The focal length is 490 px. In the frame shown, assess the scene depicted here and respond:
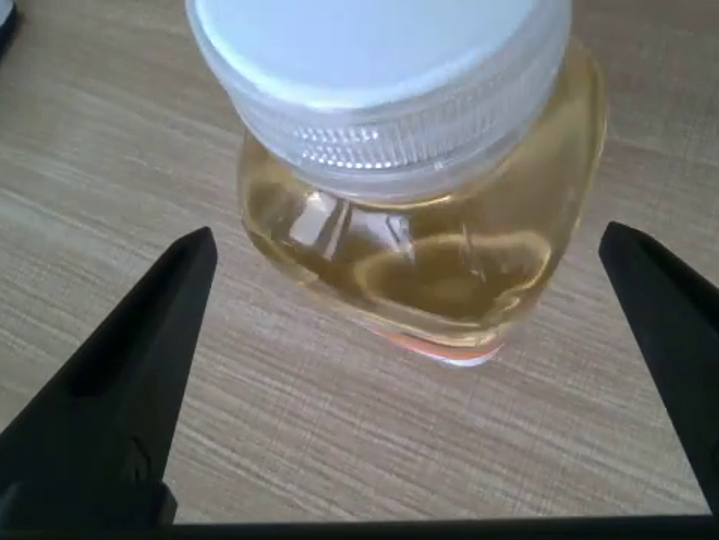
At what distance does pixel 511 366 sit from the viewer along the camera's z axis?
21.0cm

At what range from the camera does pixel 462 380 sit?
0.21 metres

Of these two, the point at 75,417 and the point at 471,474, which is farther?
the point at 471,474

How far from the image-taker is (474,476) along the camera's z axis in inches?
7.99

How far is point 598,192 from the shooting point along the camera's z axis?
222 millimetres

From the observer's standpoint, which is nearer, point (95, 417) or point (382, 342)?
point (95, 417)

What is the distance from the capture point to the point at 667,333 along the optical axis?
9.3 cm

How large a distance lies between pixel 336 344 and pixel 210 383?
0.06m

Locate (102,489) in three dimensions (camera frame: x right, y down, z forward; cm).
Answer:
(-3.4, 2.9, 6.5)

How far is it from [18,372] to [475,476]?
23.0cm

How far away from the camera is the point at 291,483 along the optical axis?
21.4cm

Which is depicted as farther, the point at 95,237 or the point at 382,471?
the point at 95,237

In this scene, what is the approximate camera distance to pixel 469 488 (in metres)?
0.20

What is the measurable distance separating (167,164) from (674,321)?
9.96 inches

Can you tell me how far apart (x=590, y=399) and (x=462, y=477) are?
0.06 m

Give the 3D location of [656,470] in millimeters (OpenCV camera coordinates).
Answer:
(118, 79, 193)

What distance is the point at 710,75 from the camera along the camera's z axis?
229 millimetres
